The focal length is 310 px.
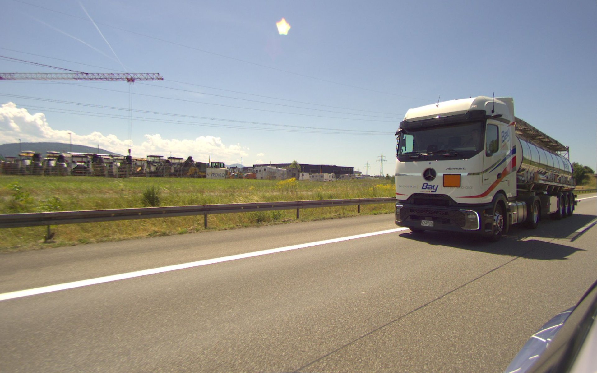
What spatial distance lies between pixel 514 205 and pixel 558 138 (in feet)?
25.9

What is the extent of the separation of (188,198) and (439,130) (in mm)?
10241

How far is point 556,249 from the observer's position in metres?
7.03

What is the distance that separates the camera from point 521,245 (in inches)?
293

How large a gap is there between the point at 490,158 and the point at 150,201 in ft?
38.8

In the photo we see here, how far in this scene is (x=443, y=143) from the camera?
9.99 meters

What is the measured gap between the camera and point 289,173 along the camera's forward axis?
221 ft

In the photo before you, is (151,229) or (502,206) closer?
(502,206)

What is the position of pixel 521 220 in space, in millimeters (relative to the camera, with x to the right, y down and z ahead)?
(7242, 1158, 9833)

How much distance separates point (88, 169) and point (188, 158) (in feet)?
48.7

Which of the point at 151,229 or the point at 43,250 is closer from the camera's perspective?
the point at 43,250

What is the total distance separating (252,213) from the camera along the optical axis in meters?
13.2

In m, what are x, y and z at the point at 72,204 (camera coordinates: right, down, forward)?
(-7.78, 0.72, 10.83)

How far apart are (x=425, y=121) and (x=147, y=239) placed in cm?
818

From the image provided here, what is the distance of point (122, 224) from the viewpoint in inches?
418

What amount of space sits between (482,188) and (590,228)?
19.2 ft

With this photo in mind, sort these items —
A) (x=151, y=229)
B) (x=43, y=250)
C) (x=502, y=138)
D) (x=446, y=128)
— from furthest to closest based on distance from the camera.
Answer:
(x=151, y=229), (x=446, y=128), (x=502, y=138), (x=43, y=250)

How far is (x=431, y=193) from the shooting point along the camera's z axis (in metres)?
8.58

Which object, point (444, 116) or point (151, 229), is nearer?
point (444, 116)

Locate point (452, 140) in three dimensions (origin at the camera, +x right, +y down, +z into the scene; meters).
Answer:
(5.05, -1.29, 9.86)

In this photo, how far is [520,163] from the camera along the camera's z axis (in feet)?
30.1

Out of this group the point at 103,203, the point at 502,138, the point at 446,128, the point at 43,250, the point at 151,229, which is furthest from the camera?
the point at 103,203

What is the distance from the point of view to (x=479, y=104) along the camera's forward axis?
775 centimetres
